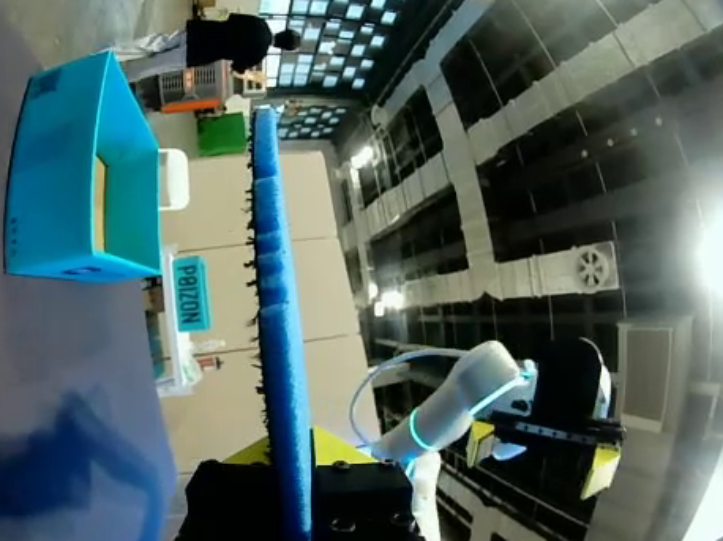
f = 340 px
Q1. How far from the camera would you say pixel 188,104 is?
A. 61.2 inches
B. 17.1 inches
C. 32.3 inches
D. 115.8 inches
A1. D

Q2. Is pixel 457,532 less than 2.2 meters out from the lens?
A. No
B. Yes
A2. A

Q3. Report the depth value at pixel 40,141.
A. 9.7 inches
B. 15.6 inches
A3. A

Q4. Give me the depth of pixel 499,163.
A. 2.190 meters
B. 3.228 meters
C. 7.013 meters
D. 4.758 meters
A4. D

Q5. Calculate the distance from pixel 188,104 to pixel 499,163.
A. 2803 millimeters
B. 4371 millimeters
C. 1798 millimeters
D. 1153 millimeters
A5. B

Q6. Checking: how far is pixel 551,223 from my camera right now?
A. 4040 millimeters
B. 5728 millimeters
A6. A

